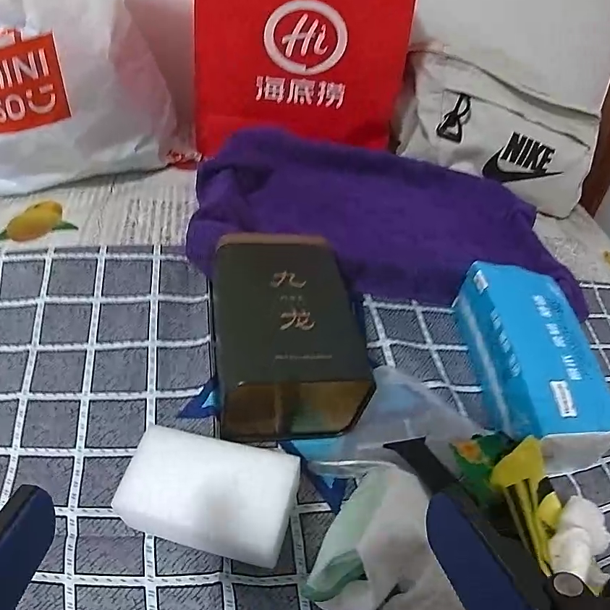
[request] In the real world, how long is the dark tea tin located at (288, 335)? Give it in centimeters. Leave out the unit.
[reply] 13.3
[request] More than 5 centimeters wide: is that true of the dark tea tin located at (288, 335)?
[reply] yes
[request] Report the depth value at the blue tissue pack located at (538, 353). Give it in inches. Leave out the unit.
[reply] 9.9
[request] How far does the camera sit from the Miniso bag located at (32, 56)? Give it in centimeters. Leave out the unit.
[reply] 28.2
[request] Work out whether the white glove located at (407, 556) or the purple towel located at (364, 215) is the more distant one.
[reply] purple towel
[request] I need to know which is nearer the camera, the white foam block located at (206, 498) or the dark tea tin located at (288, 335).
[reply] white foam block
